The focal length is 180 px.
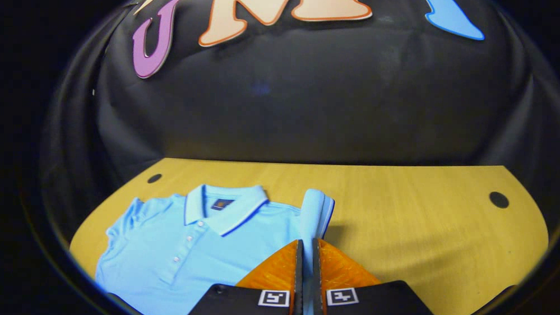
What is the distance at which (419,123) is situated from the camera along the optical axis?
0.863 feet

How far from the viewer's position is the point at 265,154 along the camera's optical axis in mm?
439

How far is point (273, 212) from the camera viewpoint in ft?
0.89

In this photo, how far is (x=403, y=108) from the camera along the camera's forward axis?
0.861ft

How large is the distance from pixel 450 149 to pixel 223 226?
48.5cm

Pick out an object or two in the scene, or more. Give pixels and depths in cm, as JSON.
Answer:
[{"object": "wooden table", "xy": [415, 217], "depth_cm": 19.3}, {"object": "sleeve", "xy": [314, 212], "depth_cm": 14.9}]

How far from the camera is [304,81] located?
307mm

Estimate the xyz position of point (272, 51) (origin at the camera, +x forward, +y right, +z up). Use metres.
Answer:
(0.290, -0.025, 0.233)

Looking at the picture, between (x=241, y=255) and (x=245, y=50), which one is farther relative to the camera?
(x=245, y=50)

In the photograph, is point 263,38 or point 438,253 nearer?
point 438,253

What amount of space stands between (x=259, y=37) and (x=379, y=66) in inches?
9.45

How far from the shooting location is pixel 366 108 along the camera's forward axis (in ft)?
0.96

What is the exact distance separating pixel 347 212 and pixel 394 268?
12.5cm

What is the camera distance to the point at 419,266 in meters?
0.12

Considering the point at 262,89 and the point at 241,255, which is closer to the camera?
the point at 241,255

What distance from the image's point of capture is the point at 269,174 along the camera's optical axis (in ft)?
1.30

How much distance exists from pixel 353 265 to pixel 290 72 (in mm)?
342

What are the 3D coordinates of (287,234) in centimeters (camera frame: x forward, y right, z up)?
(21.9, 0.7, -11.7)
